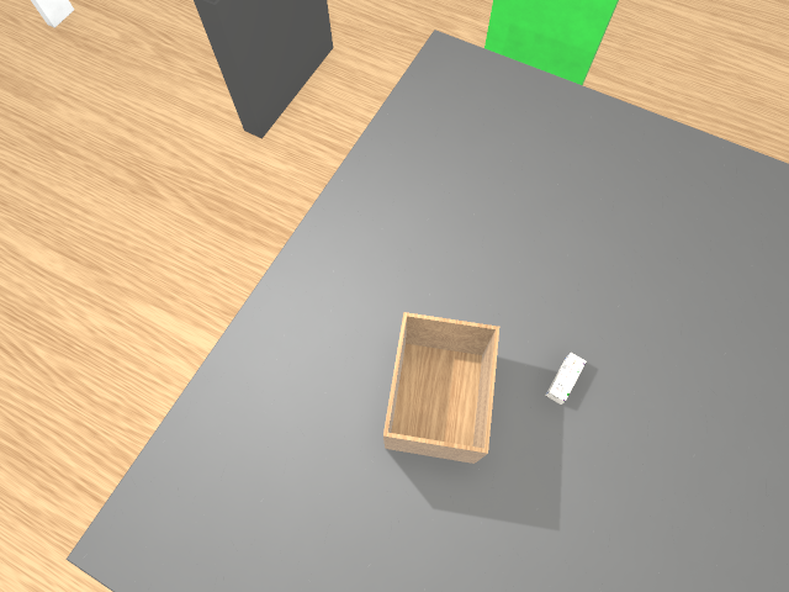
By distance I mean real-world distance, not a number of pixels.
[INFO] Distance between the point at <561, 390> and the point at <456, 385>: 14.1 centimeters
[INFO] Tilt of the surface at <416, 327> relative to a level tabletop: 90 degrees
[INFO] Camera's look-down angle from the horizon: 67 degrees
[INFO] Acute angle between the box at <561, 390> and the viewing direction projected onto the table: 34 degrees
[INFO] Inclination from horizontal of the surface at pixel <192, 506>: 0 degrees
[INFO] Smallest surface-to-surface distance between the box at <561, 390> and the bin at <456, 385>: 8.8 centimeters
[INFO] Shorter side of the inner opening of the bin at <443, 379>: 11.1 centimeters
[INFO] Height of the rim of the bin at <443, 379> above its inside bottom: 11.1 centimeters
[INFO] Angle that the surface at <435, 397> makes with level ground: 0 degrees
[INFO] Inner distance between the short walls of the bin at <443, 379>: 14.4 centimeters
